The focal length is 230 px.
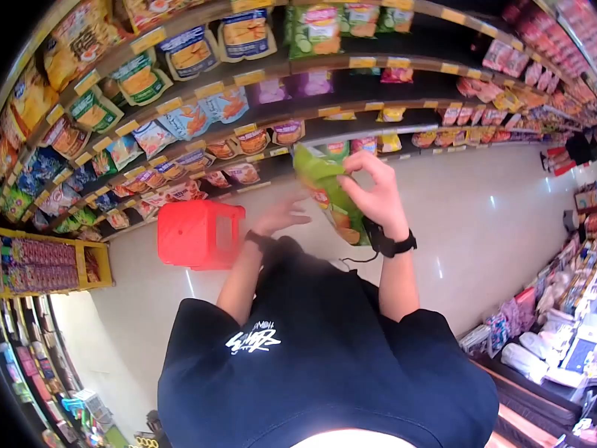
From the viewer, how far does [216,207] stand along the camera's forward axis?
3.405ft

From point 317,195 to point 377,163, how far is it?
0.133 m

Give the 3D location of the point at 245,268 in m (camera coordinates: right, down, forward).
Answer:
(-0.106, 0.087, 0.441)

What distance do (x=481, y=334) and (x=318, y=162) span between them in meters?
1.646

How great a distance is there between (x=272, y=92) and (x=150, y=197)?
854mm

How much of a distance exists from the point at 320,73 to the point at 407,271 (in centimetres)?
71.5

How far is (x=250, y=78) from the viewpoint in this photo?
535 millimetres

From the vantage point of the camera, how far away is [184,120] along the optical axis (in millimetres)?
669

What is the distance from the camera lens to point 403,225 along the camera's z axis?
12.68 inches

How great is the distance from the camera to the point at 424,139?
1253 millimetres

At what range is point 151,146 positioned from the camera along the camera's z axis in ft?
2.303

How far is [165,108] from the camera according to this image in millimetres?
522

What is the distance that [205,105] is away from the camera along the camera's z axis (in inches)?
26.02

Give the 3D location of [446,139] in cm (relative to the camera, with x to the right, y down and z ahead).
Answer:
(101.6, -60.5, 127.4)

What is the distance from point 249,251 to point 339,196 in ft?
0.722

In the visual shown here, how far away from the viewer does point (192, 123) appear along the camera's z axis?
708 millimetres

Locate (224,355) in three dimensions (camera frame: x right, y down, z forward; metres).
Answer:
(-0.089, 0.148, 0.222)
